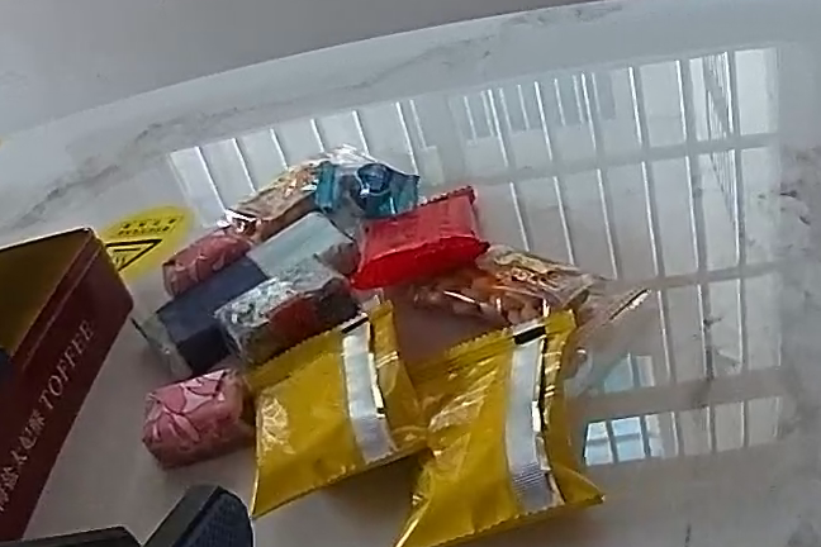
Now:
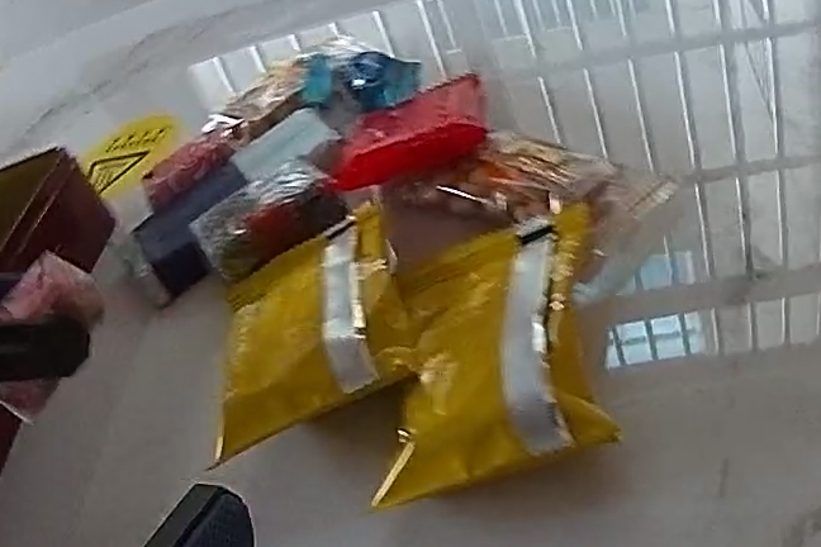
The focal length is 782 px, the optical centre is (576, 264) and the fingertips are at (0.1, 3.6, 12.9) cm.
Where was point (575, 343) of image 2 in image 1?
[565, 426]
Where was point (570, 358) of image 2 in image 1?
[561, 438]
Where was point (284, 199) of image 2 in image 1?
[303, 295]
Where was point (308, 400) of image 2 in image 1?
[335, 467]
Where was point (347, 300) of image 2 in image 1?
[367, 385]
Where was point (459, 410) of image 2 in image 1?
[467, 477]
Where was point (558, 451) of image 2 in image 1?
[551, 510]
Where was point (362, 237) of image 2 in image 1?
[377, 332]
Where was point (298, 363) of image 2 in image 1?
[324, 436]
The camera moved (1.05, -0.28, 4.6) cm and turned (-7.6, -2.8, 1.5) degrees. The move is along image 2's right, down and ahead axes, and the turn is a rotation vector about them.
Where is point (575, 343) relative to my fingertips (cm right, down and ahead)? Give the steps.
Same point in image 1: (565, 426)
Lens distortion: small
Corrected for the turn = (565, 426) rotated by (7.6, 2.8, -1.5) degrees = (606, 320)
Parallax in x = 606 - 575 = 31 px
Pixels from centre = 606 - 576 = 30 px
Depth = (focal length × move right - pixels from centre × move ahead) / parallax = (782 × 1.05 - 30 × 4.6) / 31 = (821.1 - 138) / 31 = 683.1 / 31 = 22.0 cm
Right of the camera = (x - centre x) × depth / focal length = (575 - 576) × 22.0 / 782 = 0.0 cm
Down from the camera = (y - centre y) × depth / focal length = (343 - 264) × 22.0 / 782 = 2.2 cm
From the fingertips = (right, down, depth) - fingertips = (0.0, 2.2, 22.0) - (0.1, 3.6, 12.9) = (-0.1, -1.4, 9.1) cm
Would the fingertips close on that exact spot? no
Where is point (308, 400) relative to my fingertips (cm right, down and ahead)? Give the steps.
Same point in image 1: (335, 467)
Lens distortion: large, but it mostly cancels out here
Corrected for the turn = (335, 467) rotated by (7.6, 2.8, -1.5) degrees = (386, 363)
Parallax in x = 386 - 308 = 78 px
Pixels from centre = 386 - 576 = -190 px
Depth = (focal length × move right - pixels from centre × move ahead) / parallax = (782 × 1.05 - (-190) × 4.6) / 78 = (821.1 - (-874)) / 78 = 1695.1 / 78 = 21.7 cm
Right of the camera ≈ -7.9 cm
Down from the camera ≈ 4.0 cm
From the fingertips = (right, down, depth) - fingertips = (-7.9, 4.0, 21.7) - (0.1, 3.6, 12.9) = (-8.0, 0.4, 8.8) cm
Would the fingertips close on that exact spot? no
